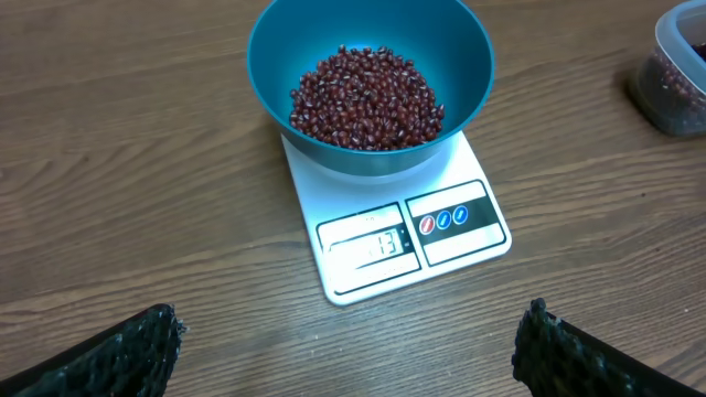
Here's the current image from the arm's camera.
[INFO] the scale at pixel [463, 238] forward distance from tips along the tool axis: 16.6 cm
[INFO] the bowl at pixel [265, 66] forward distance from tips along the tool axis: 19.8 cm
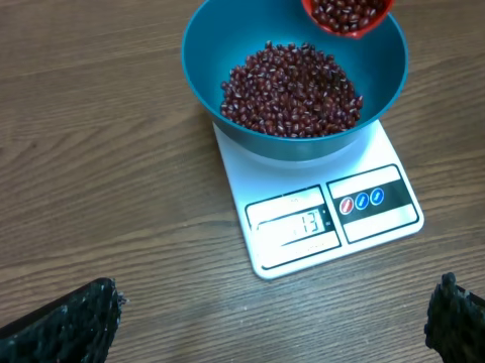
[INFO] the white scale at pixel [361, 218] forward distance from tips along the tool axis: 16.5 cm
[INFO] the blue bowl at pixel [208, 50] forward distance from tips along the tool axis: 22.1 cm
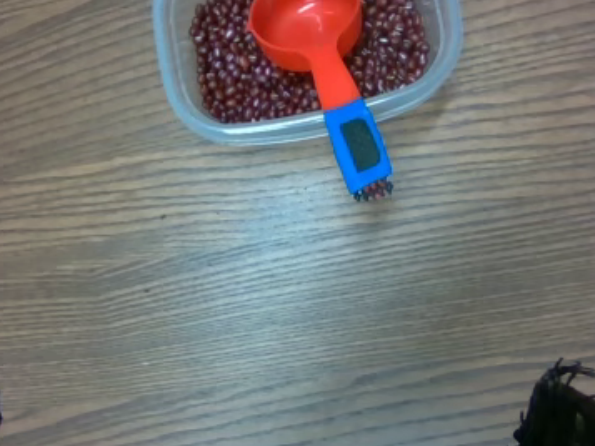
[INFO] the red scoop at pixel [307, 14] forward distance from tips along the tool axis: 27.9 cm
